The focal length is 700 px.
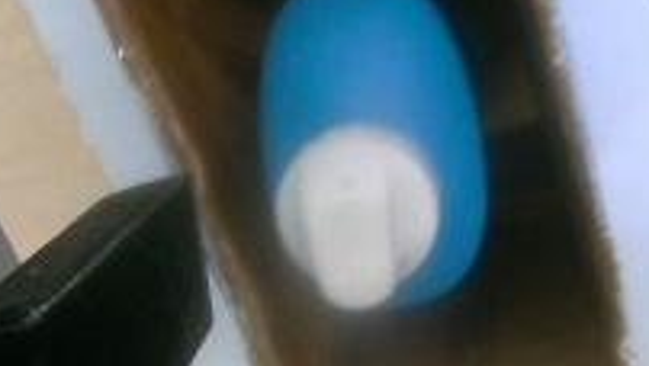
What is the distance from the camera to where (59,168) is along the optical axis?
0.393 m

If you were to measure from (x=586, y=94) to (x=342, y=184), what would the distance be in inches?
8.36

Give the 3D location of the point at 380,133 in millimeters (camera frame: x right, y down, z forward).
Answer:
(11, -10, 136)

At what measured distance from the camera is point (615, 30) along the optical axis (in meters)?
0.296

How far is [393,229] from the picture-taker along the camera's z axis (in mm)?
134

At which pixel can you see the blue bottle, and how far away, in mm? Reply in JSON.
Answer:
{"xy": [374, 133], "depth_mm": 136}

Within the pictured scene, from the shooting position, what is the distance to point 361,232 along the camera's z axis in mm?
133

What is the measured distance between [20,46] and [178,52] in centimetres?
22.6

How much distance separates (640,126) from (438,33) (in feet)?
0.602

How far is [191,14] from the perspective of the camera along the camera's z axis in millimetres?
199

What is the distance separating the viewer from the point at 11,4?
0.370 meters

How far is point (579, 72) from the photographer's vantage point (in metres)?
0.304

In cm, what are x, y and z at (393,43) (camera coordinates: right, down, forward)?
(1.6, -3.2, 15.7)

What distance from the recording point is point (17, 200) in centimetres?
40.7

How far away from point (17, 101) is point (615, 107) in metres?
0.301
